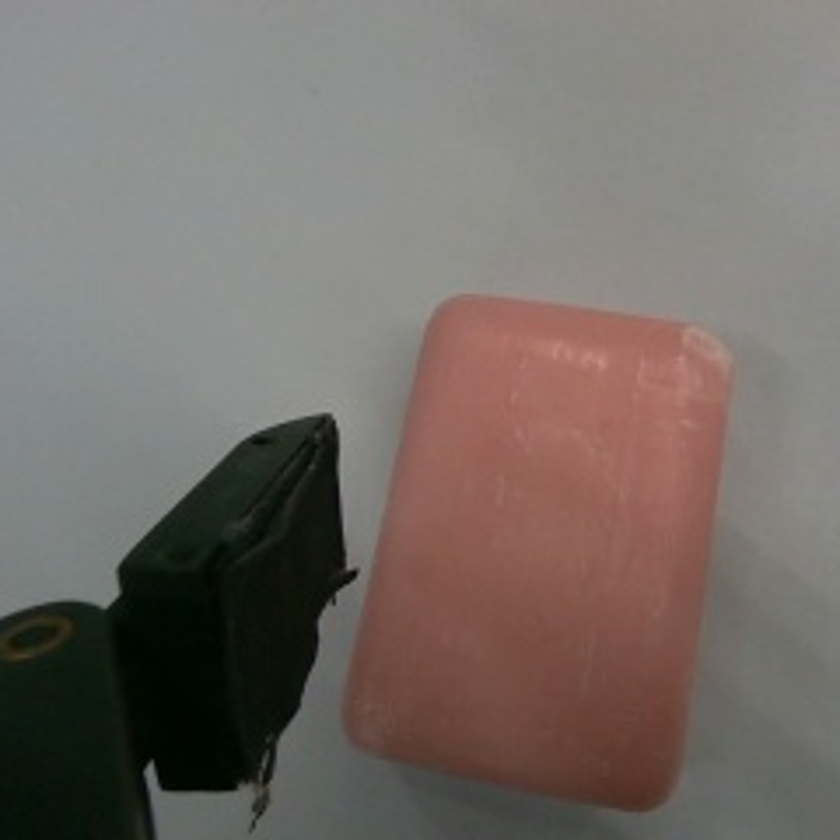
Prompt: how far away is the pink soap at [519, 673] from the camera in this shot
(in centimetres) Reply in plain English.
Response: The estimated depth of the pink soap at [519, 673] from the camera is 11.0 centimetres.

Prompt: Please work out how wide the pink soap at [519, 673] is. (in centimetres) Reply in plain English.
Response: The pink soap at [519, 673] measures 5.0 centimetres across.

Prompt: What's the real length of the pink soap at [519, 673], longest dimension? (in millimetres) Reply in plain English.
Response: In real life, the pink soap at [519, 673] is about 73 millimetres long.

